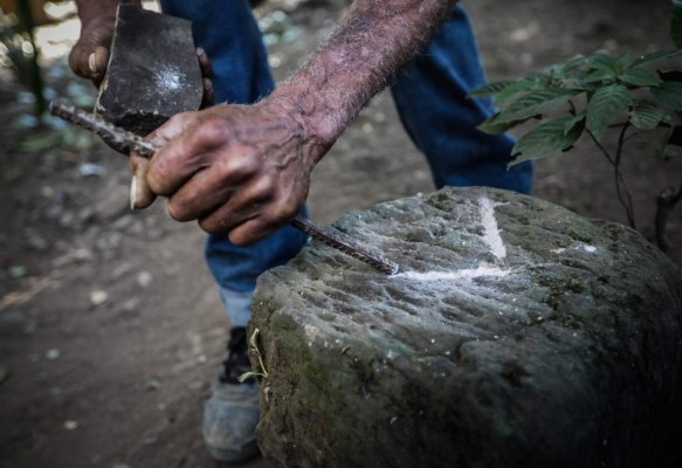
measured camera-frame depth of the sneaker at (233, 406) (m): 1.2
